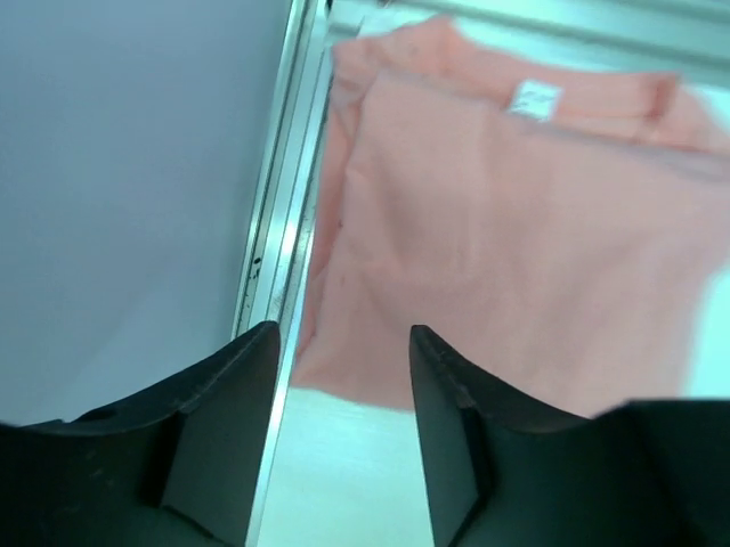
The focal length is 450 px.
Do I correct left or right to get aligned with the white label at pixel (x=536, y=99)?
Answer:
Right
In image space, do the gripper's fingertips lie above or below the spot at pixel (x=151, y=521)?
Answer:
Above
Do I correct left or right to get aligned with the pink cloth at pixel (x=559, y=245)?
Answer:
Right
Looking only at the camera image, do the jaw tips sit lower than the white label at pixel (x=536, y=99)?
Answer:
Yes
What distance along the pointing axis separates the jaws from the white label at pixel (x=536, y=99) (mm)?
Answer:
Approximately 212 millimetres
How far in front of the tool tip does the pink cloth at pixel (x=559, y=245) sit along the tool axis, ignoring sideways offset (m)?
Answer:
Approximately 0.136 metres
